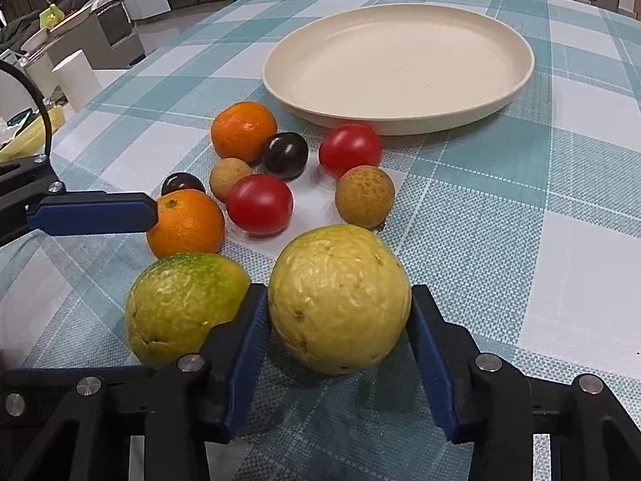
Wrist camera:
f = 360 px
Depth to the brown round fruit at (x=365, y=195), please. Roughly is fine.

Around 16 cm

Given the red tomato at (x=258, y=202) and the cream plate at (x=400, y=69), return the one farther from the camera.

The cream plate

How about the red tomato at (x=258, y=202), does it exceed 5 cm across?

No

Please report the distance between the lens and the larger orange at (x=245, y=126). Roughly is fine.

Around 20 cm

